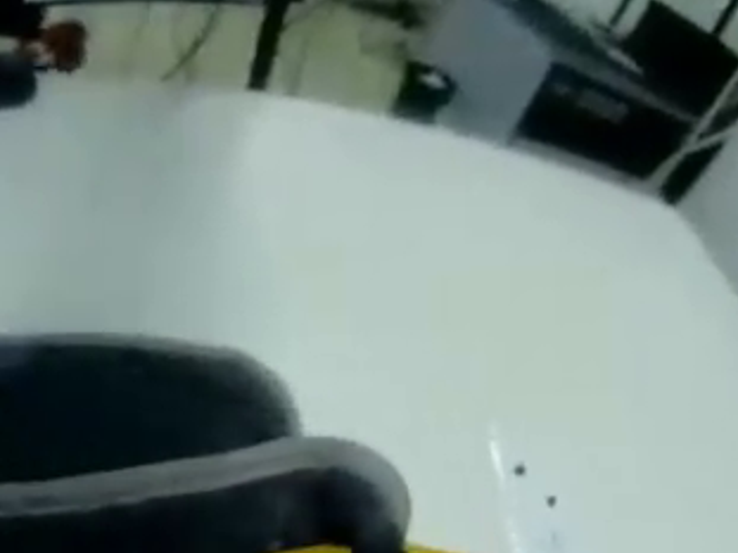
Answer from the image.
**How far does the camera sit from the white table located at (357, 295)?**
39.7cm.

**How far into the scene is the spot at (698, 345), counting from the camera?**
54.1cm.

**I want to know how far the spot at (110, 288) is from the camera.**
32.1cm.

**For the spot at (283, 333) and the spot at (722, 207), whose distance to the camera is larger?**
The spot at (722, 207).

**From where this photo was taken, how far away is the spot at (274, 350)?**
33.4cm.

**How much distance separates the camera from the spot at (314, 46)?**
265.6cm.

